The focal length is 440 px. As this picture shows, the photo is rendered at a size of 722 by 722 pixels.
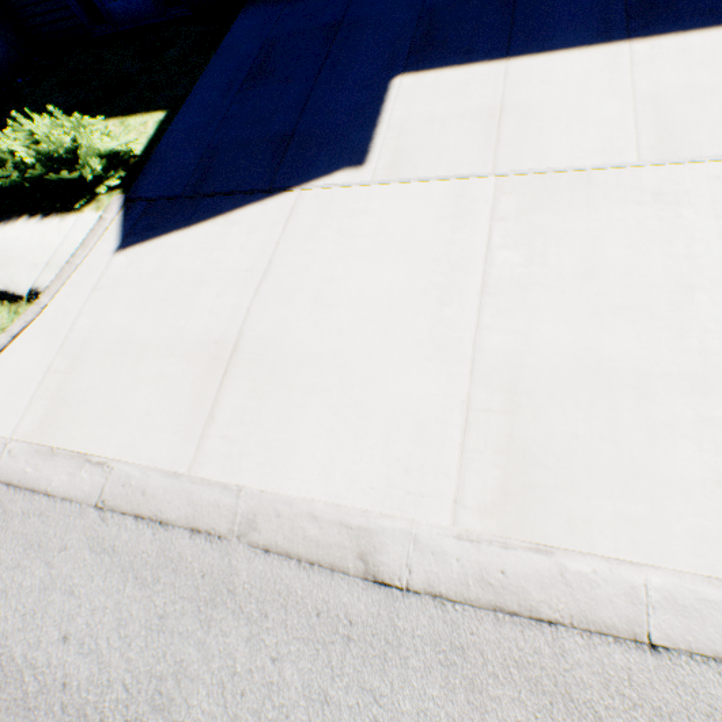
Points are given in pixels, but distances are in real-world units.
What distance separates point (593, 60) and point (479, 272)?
2.97 m

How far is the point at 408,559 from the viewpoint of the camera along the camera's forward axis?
2.76 meters

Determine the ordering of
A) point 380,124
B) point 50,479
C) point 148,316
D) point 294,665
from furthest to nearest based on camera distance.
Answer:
1. point 380,124
2. point 148,316
3. point 50,479
4. point 294,665

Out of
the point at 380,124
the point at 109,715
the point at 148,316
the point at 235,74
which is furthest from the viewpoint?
the point at 235,74

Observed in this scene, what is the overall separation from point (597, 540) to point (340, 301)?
262cm

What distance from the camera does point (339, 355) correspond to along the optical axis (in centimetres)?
359

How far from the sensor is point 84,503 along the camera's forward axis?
3761 mm

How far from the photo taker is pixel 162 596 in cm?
318

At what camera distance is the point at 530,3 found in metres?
5.21

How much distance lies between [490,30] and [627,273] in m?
4.01

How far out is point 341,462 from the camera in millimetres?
3182

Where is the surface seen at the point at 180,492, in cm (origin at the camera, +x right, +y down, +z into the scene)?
(-139, 103, 352)

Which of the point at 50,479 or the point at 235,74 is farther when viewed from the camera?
the point at 235,74

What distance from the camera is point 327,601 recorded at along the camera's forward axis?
281 cm

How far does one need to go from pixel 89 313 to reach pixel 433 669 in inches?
184

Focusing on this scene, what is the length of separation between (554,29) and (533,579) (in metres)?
5.77

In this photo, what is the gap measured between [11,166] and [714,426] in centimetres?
831

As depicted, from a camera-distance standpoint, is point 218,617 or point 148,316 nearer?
point 218,617

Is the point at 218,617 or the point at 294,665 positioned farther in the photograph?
the point at 218,617

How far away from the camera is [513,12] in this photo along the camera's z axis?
5232 millimetres

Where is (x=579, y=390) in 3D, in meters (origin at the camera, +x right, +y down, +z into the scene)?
(1.48, 0.20, 2.84)

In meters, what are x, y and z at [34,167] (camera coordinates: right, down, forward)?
(-4.16, -2.49, 5.86)

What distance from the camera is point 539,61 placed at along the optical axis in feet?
15.3
